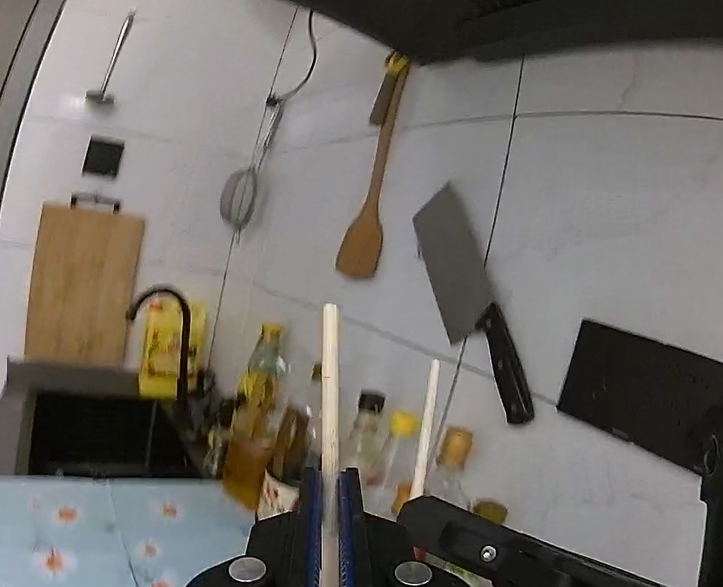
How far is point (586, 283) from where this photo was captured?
0.396 metres

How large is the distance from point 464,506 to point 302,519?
0.387m

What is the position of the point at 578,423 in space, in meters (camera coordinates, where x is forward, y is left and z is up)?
(0.375, -0.201, -0.112)

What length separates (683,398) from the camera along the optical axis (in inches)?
11.71

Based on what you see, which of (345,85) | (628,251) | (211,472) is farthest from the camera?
(345,85)

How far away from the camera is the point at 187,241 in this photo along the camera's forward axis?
1073mm

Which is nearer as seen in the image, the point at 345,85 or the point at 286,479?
the point at 286,479

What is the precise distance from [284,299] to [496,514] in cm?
58.9

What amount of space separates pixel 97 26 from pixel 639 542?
1334mm

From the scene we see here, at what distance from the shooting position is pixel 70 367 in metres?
0.919

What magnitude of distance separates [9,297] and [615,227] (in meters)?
1.136

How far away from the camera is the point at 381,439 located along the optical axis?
0.541 m

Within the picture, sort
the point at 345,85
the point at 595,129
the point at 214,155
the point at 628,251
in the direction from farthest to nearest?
the point at 214,155, the point at 345,85, the point at 595,129, the point at 628,251

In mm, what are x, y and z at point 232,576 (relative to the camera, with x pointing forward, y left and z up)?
(68, 23, -50)

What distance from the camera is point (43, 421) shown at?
821 mm

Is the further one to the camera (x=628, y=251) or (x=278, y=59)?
(x=278, y=59)

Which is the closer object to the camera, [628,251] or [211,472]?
[628,251]

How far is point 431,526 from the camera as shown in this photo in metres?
0.146

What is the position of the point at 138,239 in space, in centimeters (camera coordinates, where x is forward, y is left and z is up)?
(98.6, 51.7, 14.2)

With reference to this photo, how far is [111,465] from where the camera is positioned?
0.920 m

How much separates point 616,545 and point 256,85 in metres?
1.200

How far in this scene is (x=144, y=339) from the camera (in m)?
1.026

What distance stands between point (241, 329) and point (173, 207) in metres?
0.349
